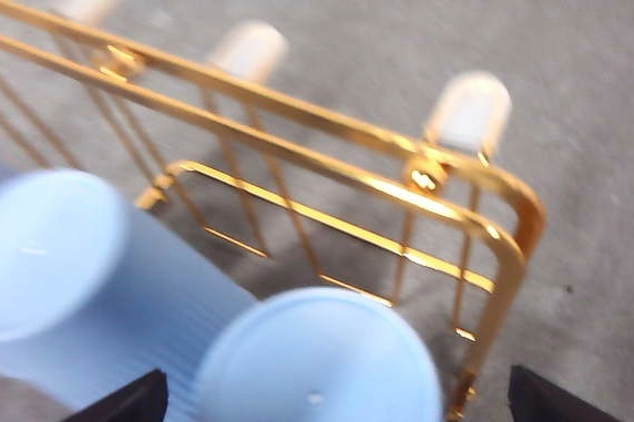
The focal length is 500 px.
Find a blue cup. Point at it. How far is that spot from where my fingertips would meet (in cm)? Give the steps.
Where the fingertips would meet: pixel (341, 384), depth ≈ 12.3 cm
Blue cup: pixel (96, 298), depth ≈ 13.6 cm
Forward = object depth - fingertip depth = 13.6 - 12.3 = 1.3 cm
Right of the fingertips ≈ -6.6 cm
Down from the fingertips ≈ -2.0 cm
Distance = sqrt(forward^2 + right^2 + down^2) = sqrt(1.3^2 + (-6.6)^2 + (-2.0)^2) = 7.0 cm
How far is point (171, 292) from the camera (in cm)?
16.1
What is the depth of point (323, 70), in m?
0.361
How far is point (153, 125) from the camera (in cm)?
36.3
